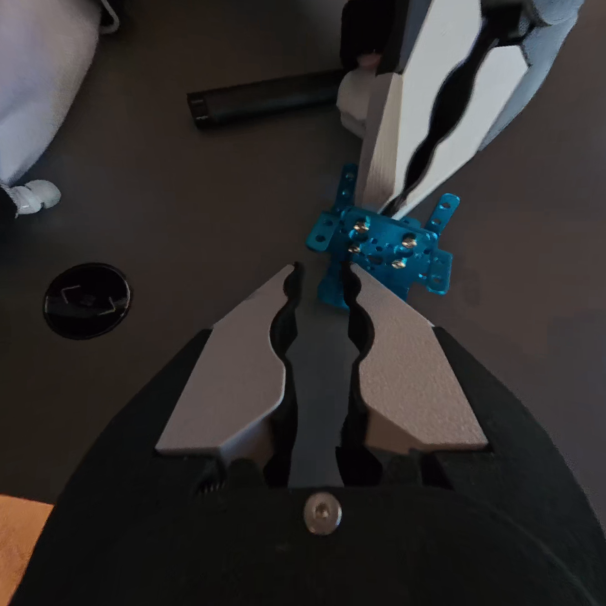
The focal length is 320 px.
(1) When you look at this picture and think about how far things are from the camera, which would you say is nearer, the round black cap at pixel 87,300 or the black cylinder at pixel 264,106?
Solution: the round black cap
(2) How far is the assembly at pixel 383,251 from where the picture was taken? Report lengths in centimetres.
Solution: 13.7cm
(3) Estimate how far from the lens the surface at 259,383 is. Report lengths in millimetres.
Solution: 79mm
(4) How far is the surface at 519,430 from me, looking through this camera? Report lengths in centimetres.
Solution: 6.4cm
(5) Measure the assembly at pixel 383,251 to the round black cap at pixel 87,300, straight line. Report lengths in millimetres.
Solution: 134mm
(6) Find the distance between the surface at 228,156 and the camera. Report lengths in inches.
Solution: 6.9in
